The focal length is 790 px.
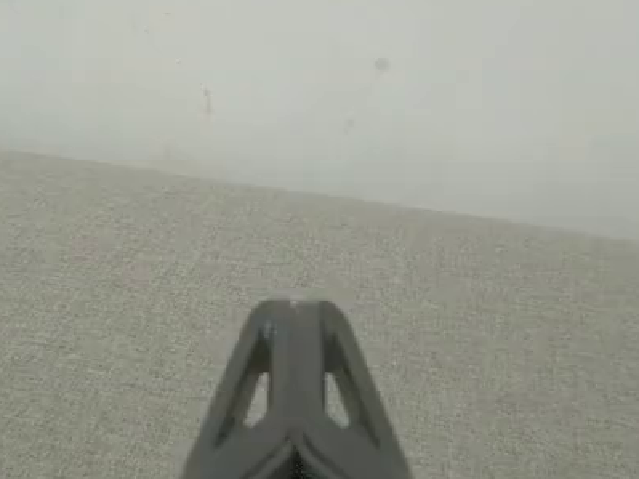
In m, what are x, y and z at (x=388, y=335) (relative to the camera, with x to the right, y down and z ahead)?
(0.030, 0.043, 0.352)

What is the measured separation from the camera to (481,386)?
33.0 cm

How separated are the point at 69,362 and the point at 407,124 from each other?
334 mm

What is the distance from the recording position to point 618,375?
347 mm

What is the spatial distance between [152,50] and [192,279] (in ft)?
0.852

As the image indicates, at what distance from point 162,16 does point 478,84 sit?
0.744 ft

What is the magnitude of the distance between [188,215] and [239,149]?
7.34 inches

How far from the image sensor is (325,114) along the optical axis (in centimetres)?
58.0

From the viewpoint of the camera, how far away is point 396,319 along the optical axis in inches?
14.32

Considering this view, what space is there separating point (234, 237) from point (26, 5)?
28.5 cm

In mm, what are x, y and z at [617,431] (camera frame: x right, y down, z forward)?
(117, 76, 316)

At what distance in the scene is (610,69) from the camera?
0.528 metres

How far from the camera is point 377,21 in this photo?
0.532 m

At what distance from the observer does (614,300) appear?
40.1cm

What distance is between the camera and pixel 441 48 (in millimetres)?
538

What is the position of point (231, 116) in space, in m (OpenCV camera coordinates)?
(-0.068, -0.093, 0.594)

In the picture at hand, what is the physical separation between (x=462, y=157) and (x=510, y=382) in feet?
0.909

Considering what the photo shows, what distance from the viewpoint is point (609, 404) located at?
1.085ft
